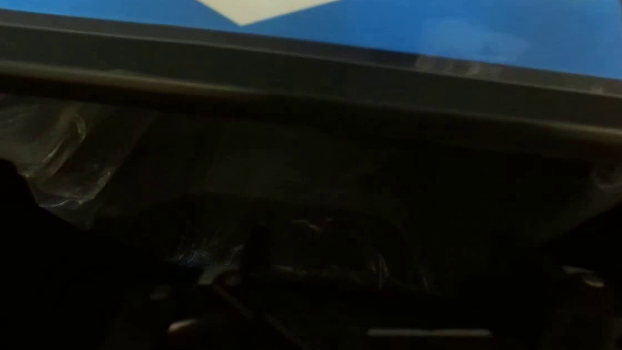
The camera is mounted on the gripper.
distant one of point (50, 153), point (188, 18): point (50, 153)
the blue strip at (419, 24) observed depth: 15 centimeters
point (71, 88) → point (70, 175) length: 19 centimeters
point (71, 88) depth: 15 centimeters
